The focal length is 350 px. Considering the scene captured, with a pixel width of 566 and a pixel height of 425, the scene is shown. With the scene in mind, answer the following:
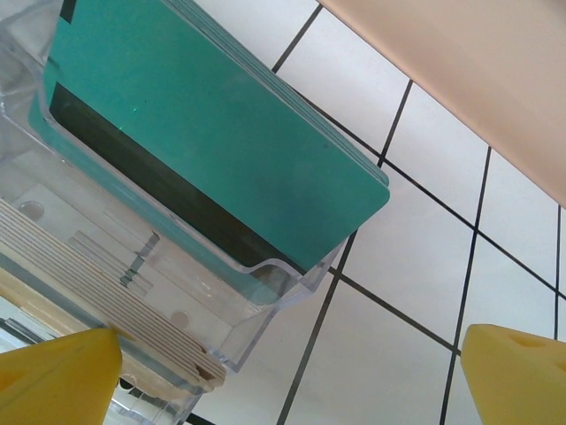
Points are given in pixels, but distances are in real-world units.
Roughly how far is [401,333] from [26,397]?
0.20 m

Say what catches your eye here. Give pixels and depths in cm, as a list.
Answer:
- teal plastic card (204,133): 8.2 cm

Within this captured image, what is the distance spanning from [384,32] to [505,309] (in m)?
0.25

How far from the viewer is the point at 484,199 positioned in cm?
29.5

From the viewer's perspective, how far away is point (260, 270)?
10.0 centimetres

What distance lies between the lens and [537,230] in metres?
0.31

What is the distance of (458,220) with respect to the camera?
273mm

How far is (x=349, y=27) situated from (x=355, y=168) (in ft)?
0.86

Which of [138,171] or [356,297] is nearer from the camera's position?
[138,171]

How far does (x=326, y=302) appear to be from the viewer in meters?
0.20

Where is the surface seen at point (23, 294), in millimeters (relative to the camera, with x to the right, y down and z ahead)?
(-64, 19, 86)

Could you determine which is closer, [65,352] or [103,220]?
[65,352]

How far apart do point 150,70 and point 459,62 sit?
0.992 ft

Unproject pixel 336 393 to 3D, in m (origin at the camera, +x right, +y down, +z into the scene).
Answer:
(0.029, 0.095, 0.187)

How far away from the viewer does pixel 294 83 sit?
24.4 centimetres

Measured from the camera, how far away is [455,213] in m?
0.27

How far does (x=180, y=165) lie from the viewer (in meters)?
0.09

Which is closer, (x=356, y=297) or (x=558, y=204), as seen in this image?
(x=356, y=297)
